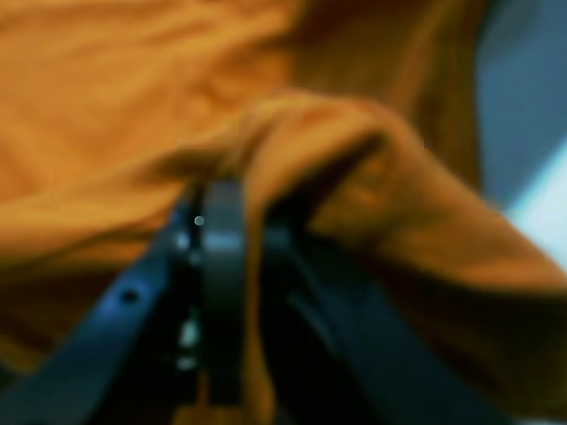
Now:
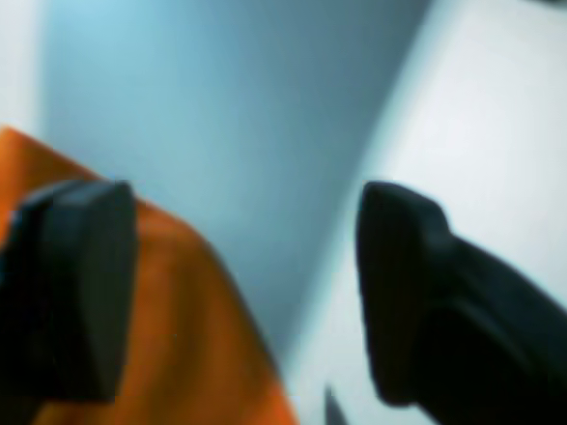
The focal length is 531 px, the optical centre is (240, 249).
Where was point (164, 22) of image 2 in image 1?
out of view
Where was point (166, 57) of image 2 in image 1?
out of view
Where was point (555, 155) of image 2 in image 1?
out of view
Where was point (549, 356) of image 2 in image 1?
on the gripper
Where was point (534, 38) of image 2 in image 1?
out of view
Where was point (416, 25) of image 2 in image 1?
out of view
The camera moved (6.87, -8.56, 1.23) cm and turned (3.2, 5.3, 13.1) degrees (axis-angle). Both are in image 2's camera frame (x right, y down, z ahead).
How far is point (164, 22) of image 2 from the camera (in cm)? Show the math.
In image 1: out of view, so can't triangulate
Estimated depth: about 24.0 cm
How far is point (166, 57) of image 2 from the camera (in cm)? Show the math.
In image 1: out of view, so can't triangulate
Estimated depth: about 23.5 cm
